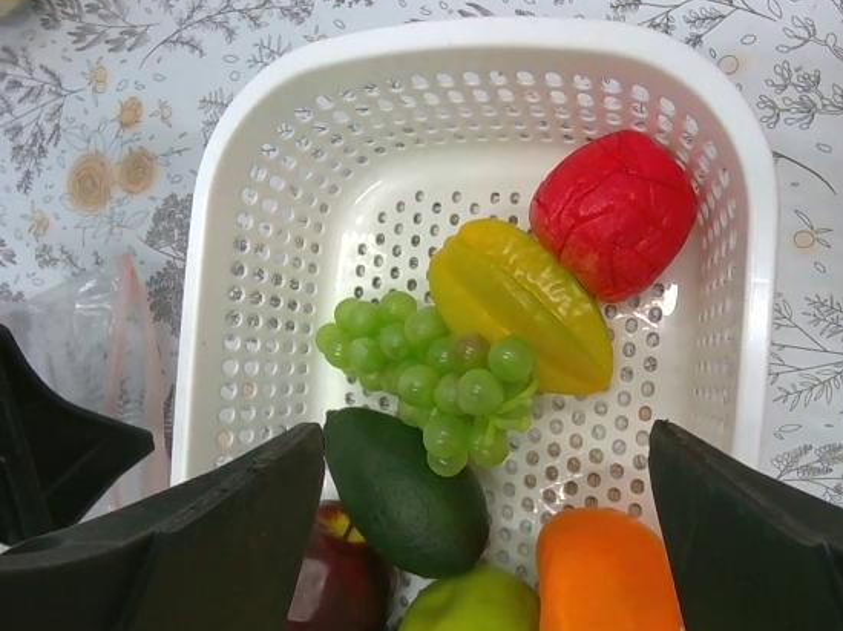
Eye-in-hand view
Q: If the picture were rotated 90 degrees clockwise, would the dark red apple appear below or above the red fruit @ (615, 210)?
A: above
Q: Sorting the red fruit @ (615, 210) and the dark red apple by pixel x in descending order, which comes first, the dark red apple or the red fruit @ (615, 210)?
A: the red fruit
